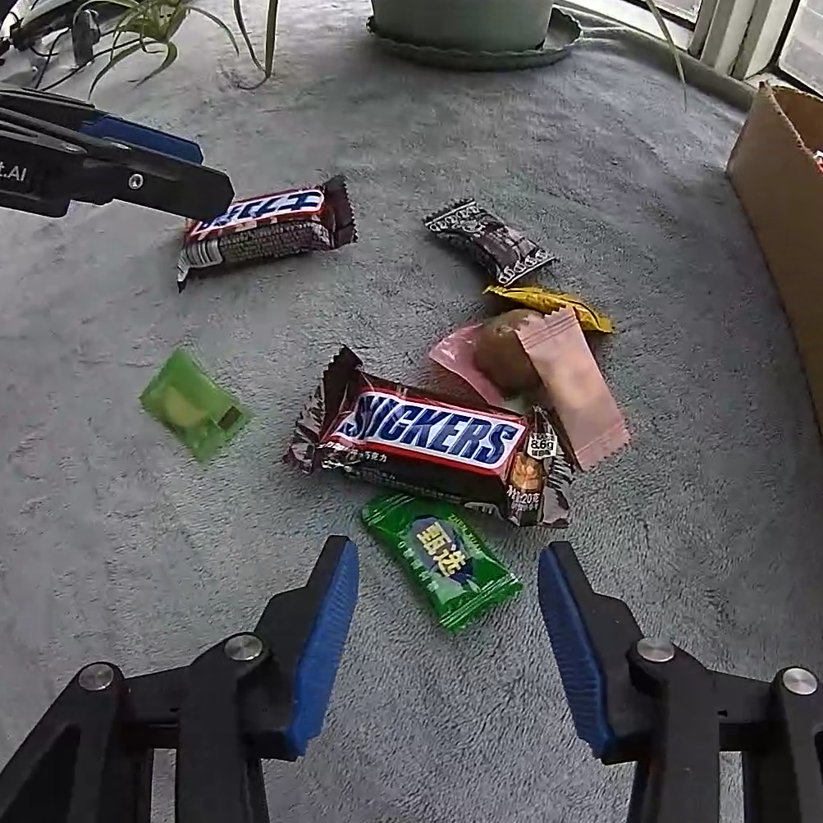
Q1. How far is the cardboard box at pixel <820, 285> from the pink-wrapped brown snack at pixel <592, 422>?
a: 238 mm
b: 111 mm
A1. b: 111 mm

Q2. The green candy packet at pixel <460, 573> width?
a: 32 mm
b: 21 mm
A2. b: 21 mm

Q3. Along the viewing direction, how far away is the cardboard box at pixel <820, 285>?
a: 90 mm
b: 150 mm
A3. b: 150 mm

Q4. How far does the camera sit from the pink-wrapped brown snack at pixel <592, 422>?
a: 154 mm
b: 67 mm
c: 101 mm
A4. a: 154 mm

Q5. Next: overall length of the pink-wrapped brown snack at pixel <592, 422>.
a: 103 mm
b: 33 mm
c: 49 mm
d: 71 mm
A5. c: 49 mm

Q6. How big is the green candy packet at pixel <460, 573> along its longest side?
a: 42 mm
b: 29 mm
A6. a: 42 mm

